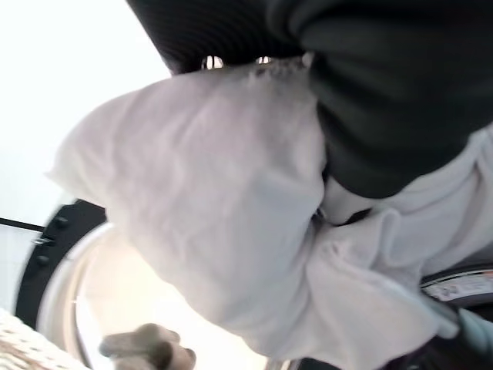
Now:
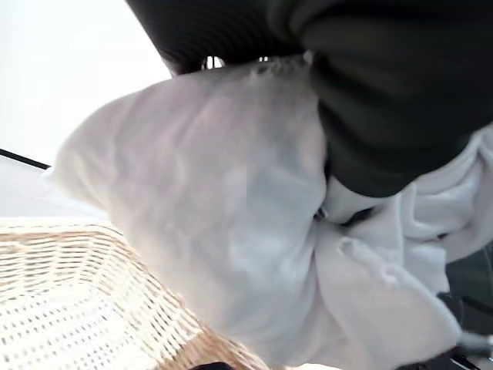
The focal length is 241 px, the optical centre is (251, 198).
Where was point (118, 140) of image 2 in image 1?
moved
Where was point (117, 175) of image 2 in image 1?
moved
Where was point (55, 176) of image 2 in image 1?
on the gripper
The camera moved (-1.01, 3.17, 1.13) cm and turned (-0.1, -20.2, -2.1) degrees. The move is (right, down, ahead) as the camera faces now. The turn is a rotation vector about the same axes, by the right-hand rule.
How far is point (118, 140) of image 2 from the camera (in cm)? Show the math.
In image 1: it moved, so can't triangulate
Estimated depth ≈ 7.3 cm
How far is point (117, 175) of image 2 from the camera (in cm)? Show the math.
In image 1: it moved, so can't triangulate
Estimated depth ≈ 7.5 cm
